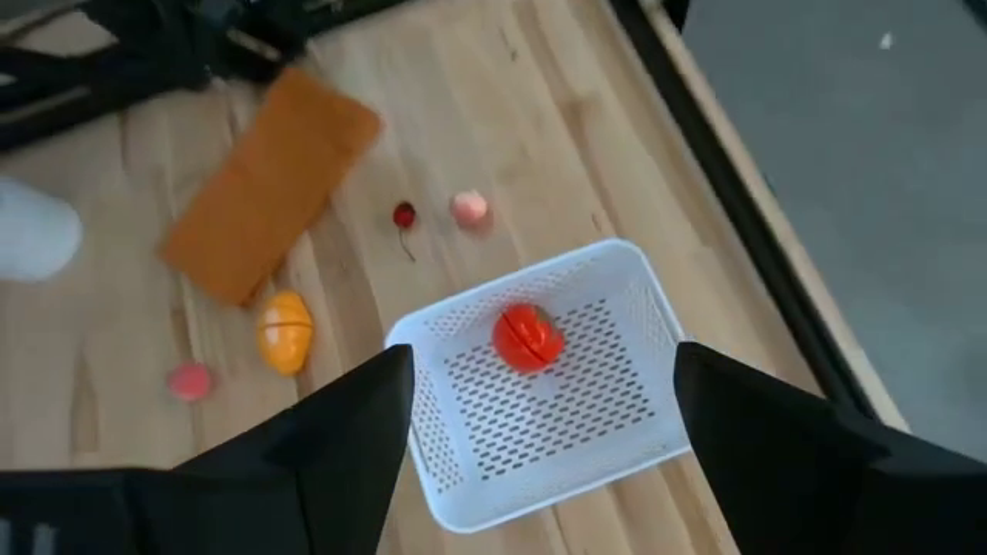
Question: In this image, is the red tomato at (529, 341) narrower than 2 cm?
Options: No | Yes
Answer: No

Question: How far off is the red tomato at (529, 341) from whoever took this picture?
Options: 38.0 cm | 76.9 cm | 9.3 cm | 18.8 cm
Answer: 38.0 cm

